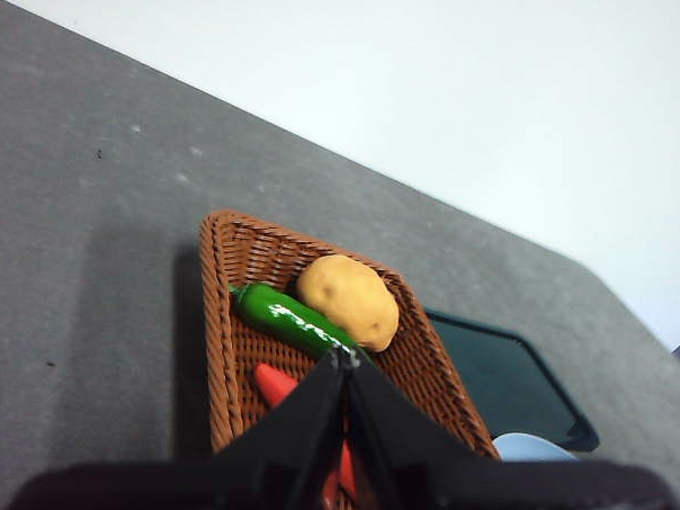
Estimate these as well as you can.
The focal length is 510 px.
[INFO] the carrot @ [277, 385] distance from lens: 32 cm
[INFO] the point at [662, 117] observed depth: 94 cm
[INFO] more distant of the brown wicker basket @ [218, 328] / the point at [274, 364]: the point at [274, 364]
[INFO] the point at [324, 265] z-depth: 39 cm
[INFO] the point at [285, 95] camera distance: 76 cm
